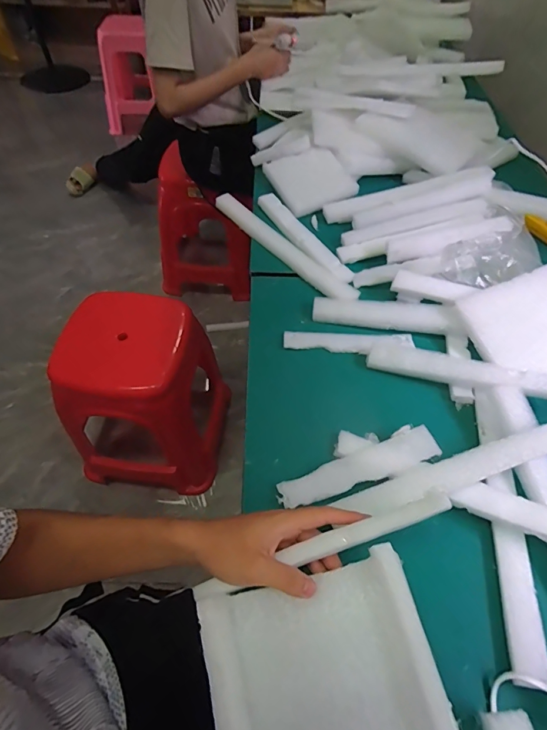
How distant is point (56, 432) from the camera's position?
1297mm

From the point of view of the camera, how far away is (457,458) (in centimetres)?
40.3

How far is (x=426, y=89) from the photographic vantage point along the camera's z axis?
33.66 inches

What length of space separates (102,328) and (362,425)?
0.662 metres

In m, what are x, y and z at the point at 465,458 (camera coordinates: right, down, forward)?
(0.194, 0.094, 0.400)

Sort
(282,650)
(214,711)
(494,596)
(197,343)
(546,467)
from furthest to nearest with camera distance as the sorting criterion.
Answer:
(197,343)
(546,467)
(494,596)
(282,650)
(214,711)

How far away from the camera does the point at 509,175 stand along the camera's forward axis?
0.841m

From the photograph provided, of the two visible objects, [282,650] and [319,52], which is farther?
[319,52]

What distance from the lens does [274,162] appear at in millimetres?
755

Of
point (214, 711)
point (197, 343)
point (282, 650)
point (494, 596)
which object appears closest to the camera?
point (214, 711)

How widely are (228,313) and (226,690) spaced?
55.22 inches

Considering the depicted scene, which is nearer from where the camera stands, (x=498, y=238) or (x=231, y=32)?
(x=498, y=238)

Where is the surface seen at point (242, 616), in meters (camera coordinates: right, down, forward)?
(-0.027, 0.216, 0.340)

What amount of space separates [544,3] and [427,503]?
1515 mm

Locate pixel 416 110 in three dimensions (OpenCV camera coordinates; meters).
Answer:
(0.271, -0.481, 0.750)

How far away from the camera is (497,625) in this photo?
36.5cm

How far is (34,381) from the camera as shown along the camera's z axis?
1403 mm

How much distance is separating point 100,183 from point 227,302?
1.119m

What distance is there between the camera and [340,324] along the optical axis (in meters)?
0.563

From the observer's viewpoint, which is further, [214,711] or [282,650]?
[282,650]

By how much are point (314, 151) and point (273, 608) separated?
2.445ft

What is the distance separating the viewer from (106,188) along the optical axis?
2110 millimetres

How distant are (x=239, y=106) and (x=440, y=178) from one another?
689 millimetres
